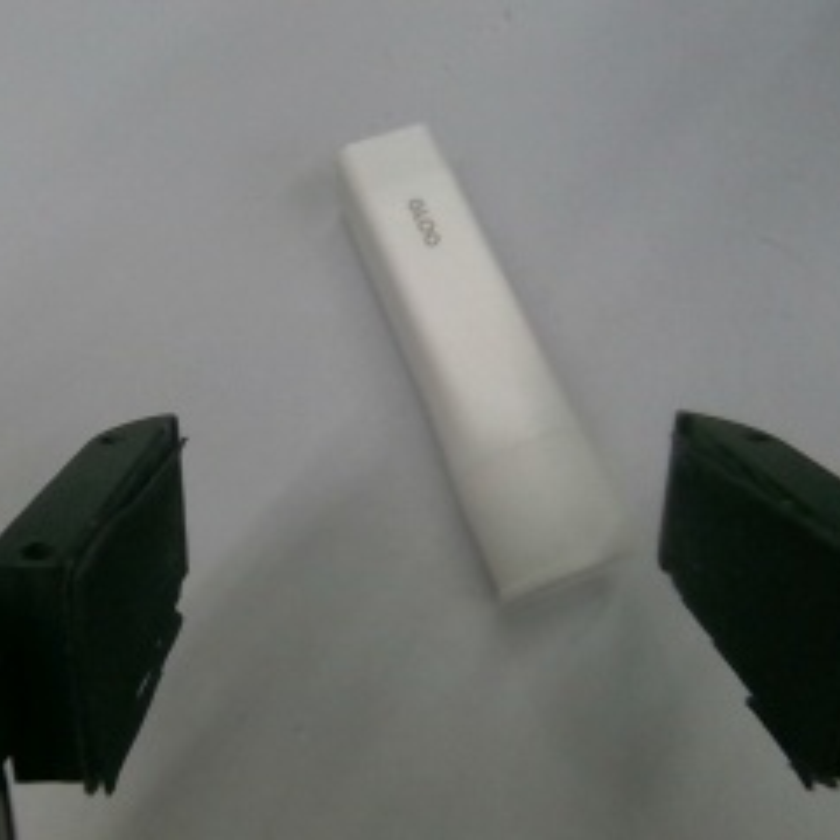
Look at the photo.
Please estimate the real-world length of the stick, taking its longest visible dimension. 8.6 cm
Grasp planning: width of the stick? 2.2 cm
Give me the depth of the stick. 12.9 cm
